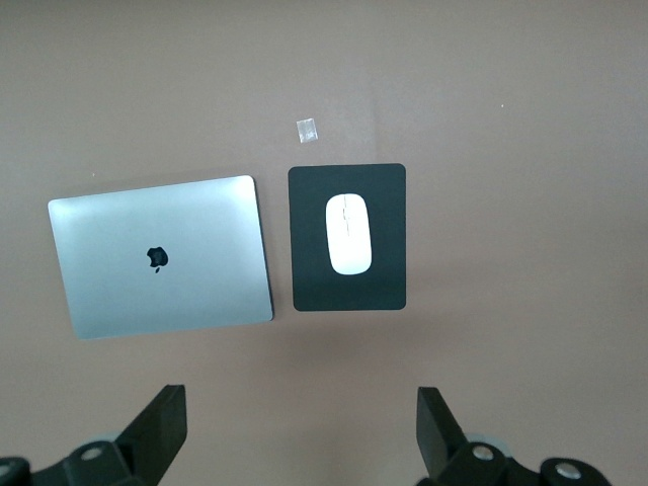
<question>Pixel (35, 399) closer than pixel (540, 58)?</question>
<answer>No.</answer>
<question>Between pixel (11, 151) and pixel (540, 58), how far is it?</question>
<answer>Around 74 centimeters.</answer>
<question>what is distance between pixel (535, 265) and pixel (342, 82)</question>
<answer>Around 37 centimeters.</answer>
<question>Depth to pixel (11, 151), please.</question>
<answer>Around 56 centimeters.</answer>
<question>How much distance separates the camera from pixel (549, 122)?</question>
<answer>Around 52 centimeters.</answer>
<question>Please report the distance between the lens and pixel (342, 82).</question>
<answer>Around 53 centimeters.</answer>
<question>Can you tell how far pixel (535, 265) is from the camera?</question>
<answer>Around 55 centimeters.</answer>
